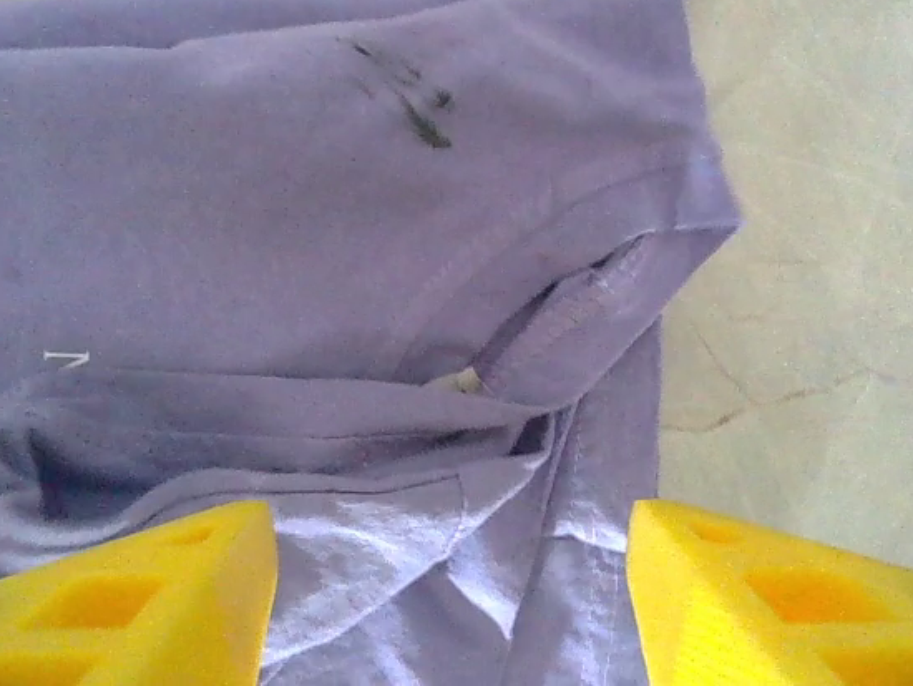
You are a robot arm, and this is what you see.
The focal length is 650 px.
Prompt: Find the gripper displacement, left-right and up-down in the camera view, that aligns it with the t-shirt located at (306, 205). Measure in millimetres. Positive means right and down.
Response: -34, -22

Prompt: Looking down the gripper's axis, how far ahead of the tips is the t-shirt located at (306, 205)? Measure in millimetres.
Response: 82

